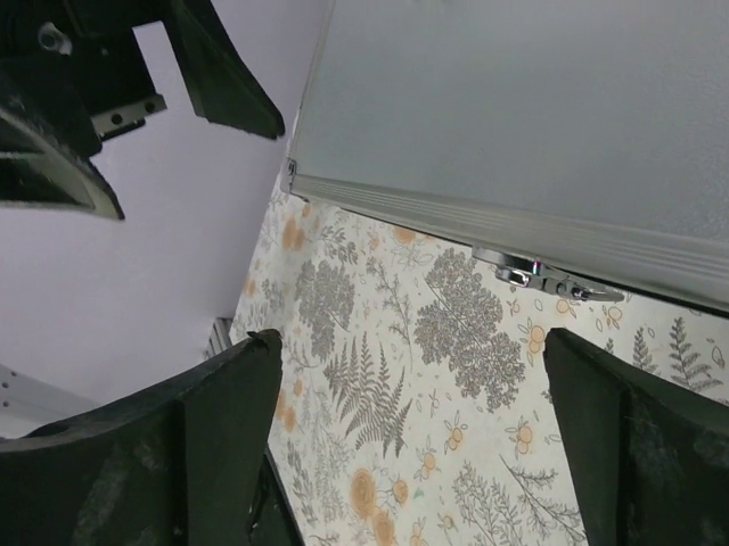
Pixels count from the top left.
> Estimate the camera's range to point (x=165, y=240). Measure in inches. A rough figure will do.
33
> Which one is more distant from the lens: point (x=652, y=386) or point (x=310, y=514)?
point (x=310, y=514)
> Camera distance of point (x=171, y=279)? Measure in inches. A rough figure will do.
34
